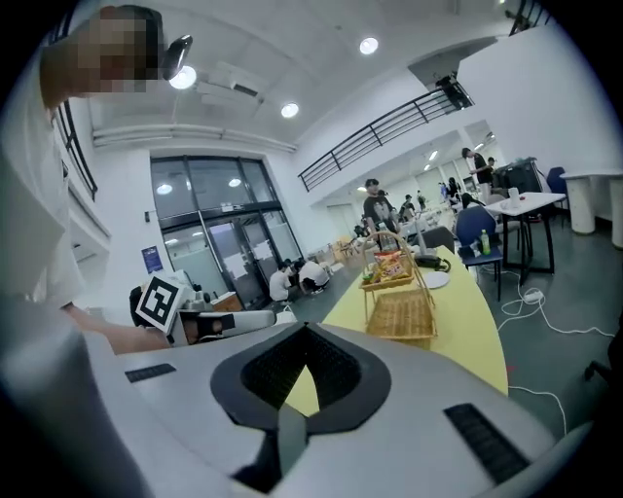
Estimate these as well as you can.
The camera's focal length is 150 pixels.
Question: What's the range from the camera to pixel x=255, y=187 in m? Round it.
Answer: 4.1 m

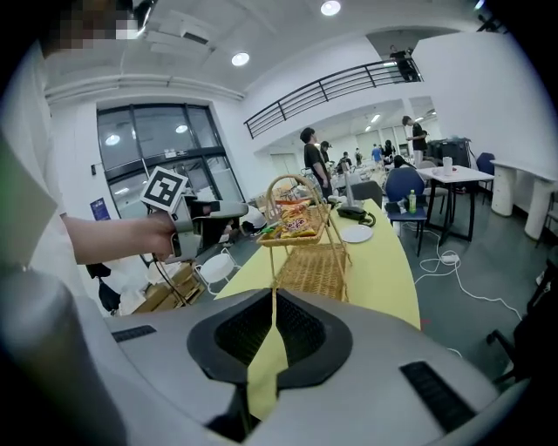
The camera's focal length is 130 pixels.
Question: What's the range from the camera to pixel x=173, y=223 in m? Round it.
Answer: 0.2 m

